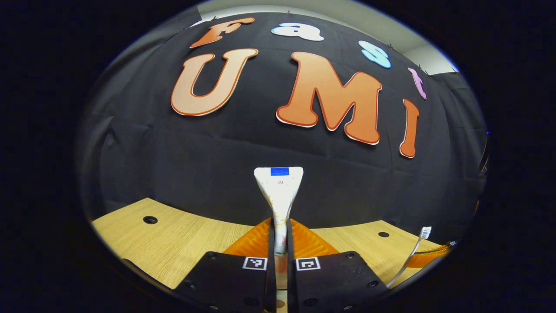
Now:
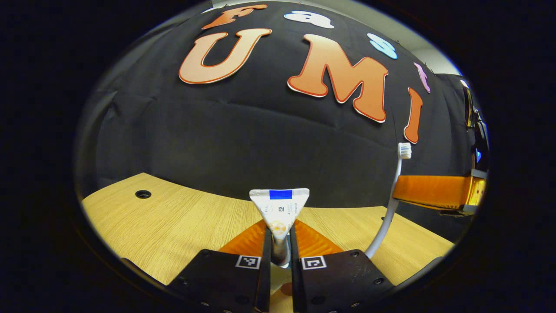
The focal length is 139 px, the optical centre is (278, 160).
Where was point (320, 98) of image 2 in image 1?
[310, 127]
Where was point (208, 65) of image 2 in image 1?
[198, 94]
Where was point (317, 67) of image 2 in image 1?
[306, 92]
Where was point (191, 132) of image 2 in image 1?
[189, 164]
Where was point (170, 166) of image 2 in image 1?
[173, 194]
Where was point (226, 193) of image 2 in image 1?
[226, 219]
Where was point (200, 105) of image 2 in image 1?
[195, 138]
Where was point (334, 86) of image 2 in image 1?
[324, 113]
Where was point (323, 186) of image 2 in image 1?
[318, 210]
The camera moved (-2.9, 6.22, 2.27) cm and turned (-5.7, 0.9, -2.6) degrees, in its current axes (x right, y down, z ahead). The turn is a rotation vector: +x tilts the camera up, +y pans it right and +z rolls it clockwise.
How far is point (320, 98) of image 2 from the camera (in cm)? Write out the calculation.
Match in image 1: (310, 127)
Lens distortion: too large to triangulate
Estimated depth ≈ 36.5 cm
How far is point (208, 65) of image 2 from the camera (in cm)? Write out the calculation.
Match in image 1: (198, 94)
Lens distortion: too large to triangulate
Estimated depth ≈ 30.6 cm
